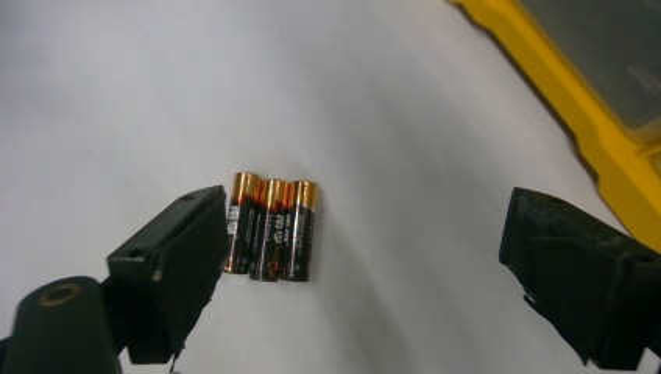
### What depth would a depth sensor at the camera report for the spot at (410, 245)?
around 18.0 cm

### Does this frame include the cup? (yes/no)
no

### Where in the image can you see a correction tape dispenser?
I can't find the correction tape dispenser in this picture.

### Depth-wise, the batteries at (270, 228) or the spot at (560, 179): which comes first?
the batteries at (270, 228)

